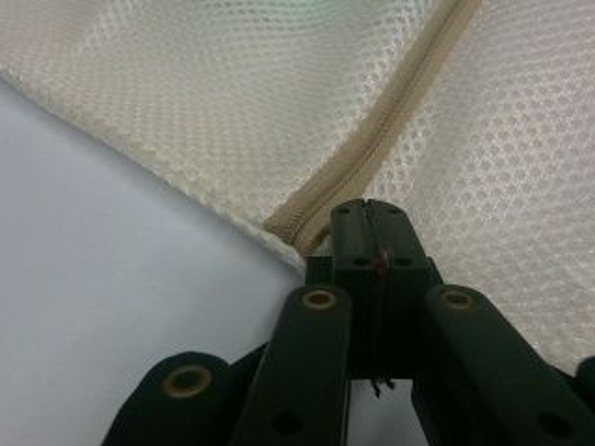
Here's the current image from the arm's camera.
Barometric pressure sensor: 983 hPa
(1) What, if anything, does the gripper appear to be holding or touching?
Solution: Apparently the lower end of the zipper
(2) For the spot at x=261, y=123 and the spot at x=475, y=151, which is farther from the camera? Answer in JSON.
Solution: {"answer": "spot at x=261, y=123"}
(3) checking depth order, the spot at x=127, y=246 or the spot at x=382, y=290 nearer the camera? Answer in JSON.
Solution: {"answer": "spot at x=382, y=290"}
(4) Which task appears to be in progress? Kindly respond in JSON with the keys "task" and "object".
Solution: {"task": "operating a zipper", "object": "white mesh fabric item"}
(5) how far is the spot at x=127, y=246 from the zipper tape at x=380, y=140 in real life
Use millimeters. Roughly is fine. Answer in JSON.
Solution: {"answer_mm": 84}
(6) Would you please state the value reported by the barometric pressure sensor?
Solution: 983 hPa
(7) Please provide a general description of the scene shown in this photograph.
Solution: A white mesh fabric item with a tan zipper lies on a plain, pale surface. A dark gripper with brass-coloured rings at its joints extends from the bottom of the view, and its closed jaws are at the lower end of the zipper.
